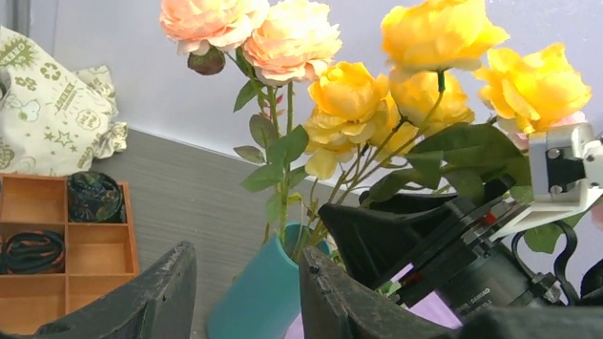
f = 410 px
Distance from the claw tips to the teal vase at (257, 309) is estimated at 35cm.
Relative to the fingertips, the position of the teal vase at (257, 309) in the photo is lower.
